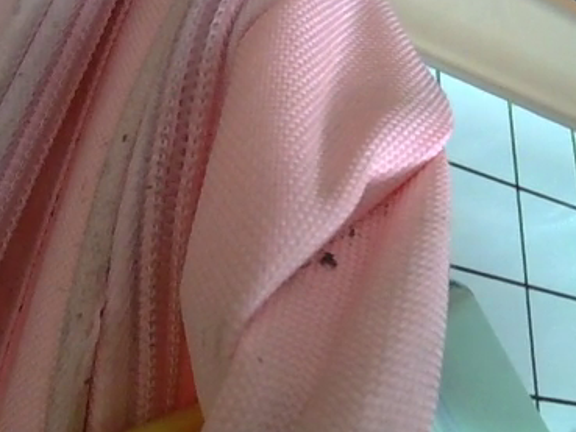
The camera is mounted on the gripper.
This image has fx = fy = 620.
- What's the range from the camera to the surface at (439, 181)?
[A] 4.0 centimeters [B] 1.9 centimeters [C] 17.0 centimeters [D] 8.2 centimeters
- D
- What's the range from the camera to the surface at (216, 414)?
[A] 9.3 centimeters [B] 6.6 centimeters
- B
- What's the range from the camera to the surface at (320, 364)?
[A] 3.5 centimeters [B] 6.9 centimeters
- B
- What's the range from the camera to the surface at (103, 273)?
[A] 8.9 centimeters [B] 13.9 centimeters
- A
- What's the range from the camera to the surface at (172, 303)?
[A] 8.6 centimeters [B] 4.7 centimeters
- A
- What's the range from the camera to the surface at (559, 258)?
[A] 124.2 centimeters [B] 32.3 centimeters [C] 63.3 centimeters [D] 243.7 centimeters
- C
